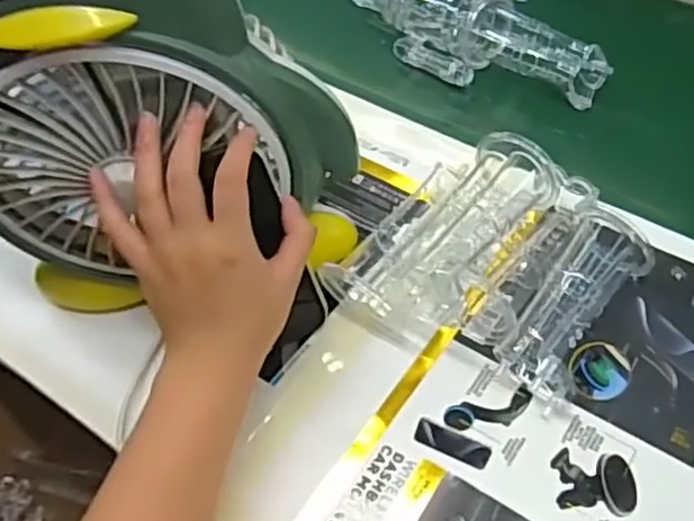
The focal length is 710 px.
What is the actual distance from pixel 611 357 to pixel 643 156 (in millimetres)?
476

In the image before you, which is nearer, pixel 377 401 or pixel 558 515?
pixel 558 515

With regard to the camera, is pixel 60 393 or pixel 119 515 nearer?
pixel 119 515

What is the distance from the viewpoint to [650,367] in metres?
0.462

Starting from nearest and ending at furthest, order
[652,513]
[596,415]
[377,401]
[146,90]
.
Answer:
[652,513]
[596,415]
[377,401]
[146,90]

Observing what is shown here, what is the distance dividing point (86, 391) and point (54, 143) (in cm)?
18.8

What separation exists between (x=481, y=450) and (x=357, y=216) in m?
0.226

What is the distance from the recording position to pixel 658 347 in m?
0.470

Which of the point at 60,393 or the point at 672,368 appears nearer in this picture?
the point at 672,368

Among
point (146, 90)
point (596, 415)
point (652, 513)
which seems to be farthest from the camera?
point (146, 90)

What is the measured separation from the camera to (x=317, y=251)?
56.8 cm

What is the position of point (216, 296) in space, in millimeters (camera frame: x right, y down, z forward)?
(-70, 19, 457)

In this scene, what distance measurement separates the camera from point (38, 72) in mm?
458

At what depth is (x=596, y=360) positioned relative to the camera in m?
0.476

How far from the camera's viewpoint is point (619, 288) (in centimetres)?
49.5

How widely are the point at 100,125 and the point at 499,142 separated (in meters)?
0.251

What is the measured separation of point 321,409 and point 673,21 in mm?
581

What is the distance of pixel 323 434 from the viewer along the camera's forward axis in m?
0.507

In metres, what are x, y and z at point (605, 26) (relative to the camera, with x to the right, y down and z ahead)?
(0.314, -0.288, 0.802)

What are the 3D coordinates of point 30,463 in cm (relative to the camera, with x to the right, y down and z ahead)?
(-27.8, 18.3, 79.8)

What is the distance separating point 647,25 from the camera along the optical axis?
0.765 m

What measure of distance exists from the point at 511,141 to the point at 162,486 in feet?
0.974

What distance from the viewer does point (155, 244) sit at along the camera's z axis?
0.461 meters
